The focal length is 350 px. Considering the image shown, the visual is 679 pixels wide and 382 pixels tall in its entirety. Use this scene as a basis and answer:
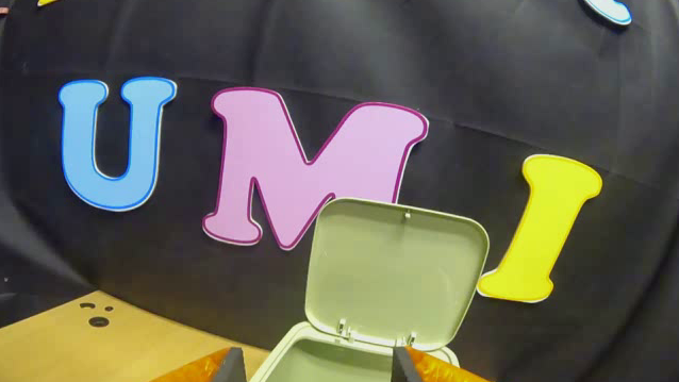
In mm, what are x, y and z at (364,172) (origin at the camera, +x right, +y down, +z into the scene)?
(39, -32, 526)

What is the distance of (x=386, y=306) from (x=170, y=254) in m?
0.49

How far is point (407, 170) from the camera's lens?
1.702 feet

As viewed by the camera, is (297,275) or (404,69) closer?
(404,69)

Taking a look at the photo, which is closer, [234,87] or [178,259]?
[234,87]

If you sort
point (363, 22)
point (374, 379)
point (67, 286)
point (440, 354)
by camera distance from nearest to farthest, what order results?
point (440, 354) < point (374, 379) < point (363, 22) < point (67, 286)

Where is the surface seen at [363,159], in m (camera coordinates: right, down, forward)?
(0.037, -0.056, 0.522)

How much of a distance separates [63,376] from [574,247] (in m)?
1.01

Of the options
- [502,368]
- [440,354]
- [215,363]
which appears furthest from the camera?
[502,368]

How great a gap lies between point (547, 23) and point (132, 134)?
78.2 centimetres

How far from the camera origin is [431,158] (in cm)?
50.9

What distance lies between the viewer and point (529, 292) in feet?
1.72

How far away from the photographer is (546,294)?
1.700ft

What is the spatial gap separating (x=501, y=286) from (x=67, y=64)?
3.200 feet

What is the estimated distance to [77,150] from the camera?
537mm

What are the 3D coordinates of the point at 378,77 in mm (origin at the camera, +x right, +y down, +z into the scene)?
(61, -200, 498)

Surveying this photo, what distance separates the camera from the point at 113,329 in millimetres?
634

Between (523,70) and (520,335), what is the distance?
55.3 centimetres

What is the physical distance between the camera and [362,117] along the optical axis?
1.671ft

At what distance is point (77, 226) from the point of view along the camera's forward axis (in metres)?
0.64

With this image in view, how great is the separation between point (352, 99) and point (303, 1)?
217mm

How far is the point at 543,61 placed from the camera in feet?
1.47
